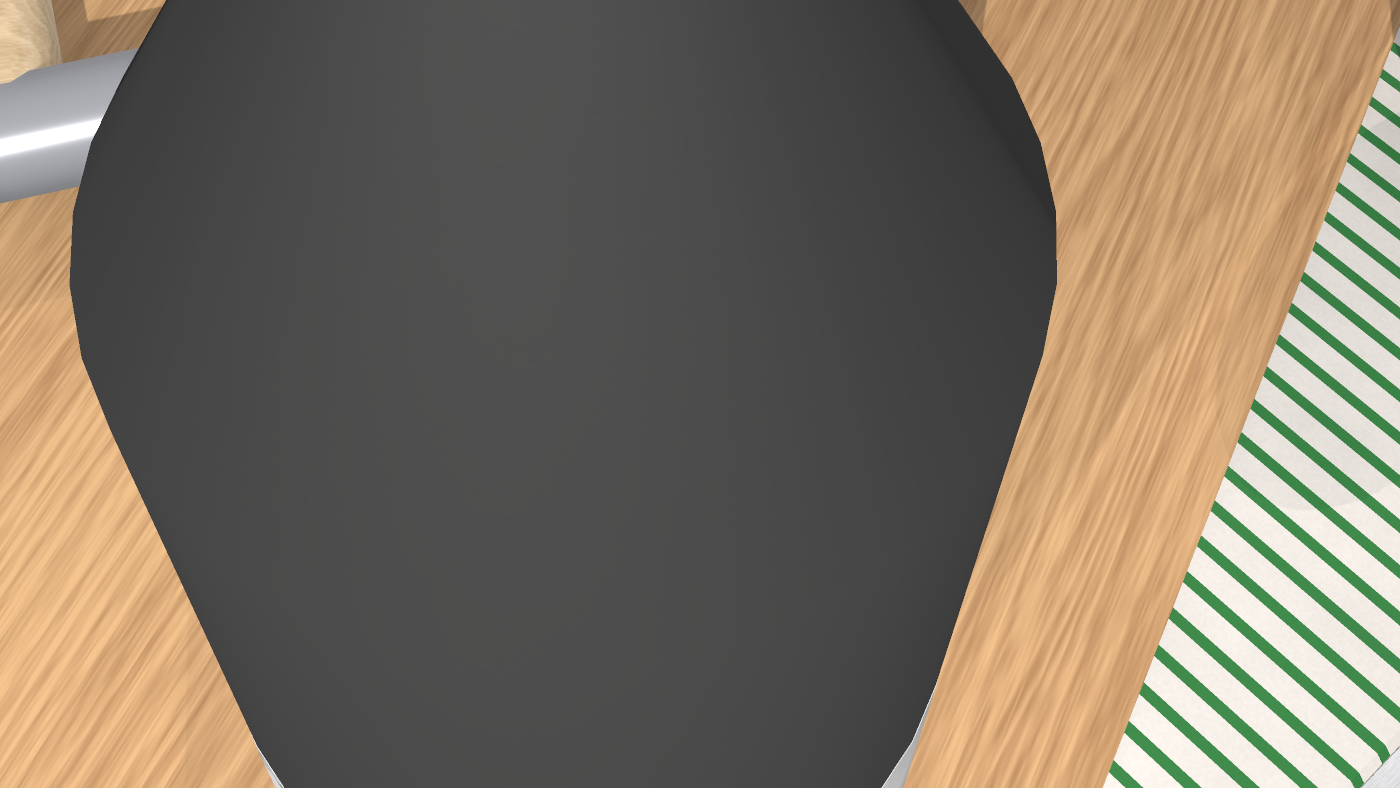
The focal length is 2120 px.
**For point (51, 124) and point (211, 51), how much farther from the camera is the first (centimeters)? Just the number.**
29.2

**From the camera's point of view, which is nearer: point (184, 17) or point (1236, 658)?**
point (184, 17)

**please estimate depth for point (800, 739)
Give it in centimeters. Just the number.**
19.9

